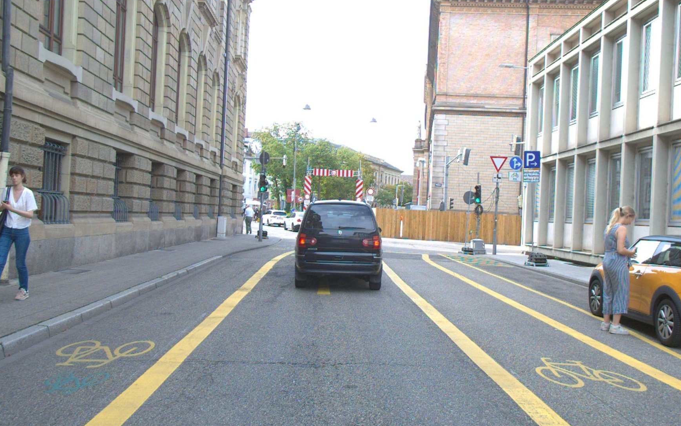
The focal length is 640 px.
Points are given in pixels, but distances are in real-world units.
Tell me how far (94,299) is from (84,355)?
341cm

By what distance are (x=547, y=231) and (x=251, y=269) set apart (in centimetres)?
1585

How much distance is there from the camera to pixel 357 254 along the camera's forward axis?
12001 mm

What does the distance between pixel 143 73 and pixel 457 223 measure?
2971cm

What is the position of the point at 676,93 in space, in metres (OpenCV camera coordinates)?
(9.29, -3.14, 17.68)

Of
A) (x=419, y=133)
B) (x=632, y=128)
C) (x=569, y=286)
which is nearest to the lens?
(x=569, y=286)

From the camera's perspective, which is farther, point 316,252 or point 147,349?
point 316,252

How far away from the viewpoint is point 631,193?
19853mm

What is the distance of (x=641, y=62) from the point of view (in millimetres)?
19825

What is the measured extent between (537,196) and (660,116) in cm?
1160

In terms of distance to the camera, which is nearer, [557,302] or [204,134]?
[557,302]

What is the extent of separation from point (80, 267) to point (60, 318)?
5.79m

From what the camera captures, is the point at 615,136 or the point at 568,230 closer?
the point at 615,136

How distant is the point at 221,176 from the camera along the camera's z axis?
104 feet

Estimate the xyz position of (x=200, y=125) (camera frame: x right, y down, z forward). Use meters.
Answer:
(-6.10, -3.61, 27.53)

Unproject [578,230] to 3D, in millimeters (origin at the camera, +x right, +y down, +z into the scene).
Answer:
(8761, 615, 23514)

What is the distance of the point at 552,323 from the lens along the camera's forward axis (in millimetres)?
9725

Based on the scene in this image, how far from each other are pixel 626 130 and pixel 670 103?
210cm

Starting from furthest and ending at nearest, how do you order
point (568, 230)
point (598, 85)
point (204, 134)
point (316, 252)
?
point (204, 134) > point (568, 230) > point (598, 85) > point (316, 252)

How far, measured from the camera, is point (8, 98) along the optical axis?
33.5ft

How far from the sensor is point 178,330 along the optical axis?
26.4 ft

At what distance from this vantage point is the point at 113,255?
15.9 m

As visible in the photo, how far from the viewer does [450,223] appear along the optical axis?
44.1 meters
